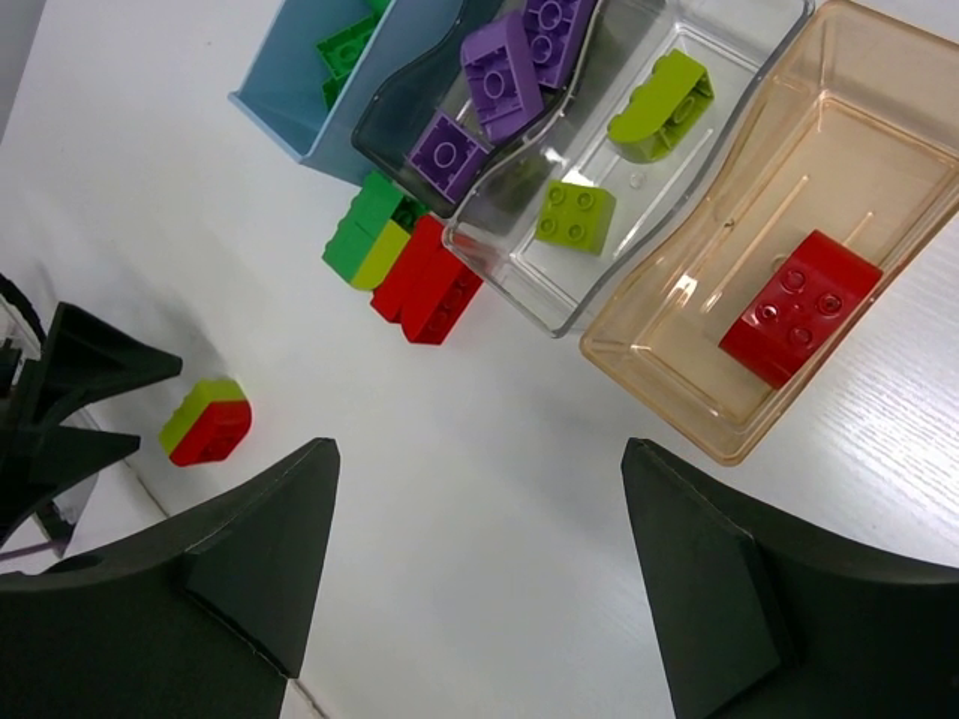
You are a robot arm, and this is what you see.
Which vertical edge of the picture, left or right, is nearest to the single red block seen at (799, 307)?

right

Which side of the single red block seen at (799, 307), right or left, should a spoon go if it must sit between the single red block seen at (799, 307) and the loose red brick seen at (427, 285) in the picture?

left

